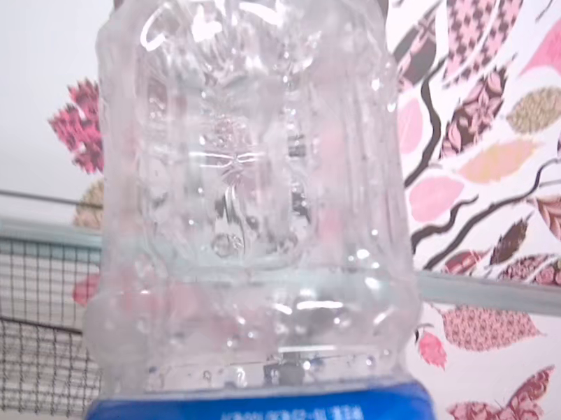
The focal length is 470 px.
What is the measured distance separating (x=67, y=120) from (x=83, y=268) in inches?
6.17

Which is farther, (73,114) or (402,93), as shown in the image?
(402,93)

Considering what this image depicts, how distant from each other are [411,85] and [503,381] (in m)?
0.463

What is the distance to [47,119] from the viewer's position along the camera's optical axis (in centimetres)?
47.4

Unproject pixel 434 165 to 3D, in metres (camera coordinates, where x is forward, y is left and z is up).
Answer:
(0.562, -0.177, 0.046)

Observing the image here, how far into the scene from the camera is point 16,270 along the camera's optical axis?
0.515 m

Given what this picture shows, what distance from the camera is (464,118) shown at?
1.798 ft

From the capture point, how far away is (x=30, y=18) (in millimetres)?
445

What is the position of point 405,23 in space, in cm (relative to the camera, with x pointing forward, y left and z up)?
(50.3, -12.4, 17.2)

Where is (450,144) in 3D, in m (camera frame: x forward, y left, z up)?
(0.556, -0.193, 0.067)

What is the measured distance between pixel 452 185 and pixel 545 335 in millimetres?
298

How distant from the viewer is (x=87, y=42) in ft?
1.507

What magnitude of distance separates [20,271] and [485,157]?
0.550 meters

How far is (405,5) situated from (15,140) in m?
0.411

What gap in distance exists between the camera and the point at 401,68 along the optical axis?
51.7cm

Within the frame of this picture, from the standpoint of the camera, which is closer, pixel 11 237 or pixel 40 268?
pixel 11 237

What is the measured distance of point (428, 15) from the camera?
19.87 inches

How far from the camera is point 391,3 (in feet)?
1.624

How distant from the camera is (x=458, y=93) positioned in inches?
21.13

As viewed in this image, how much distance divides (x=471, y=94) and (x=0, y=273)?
0.557 metres
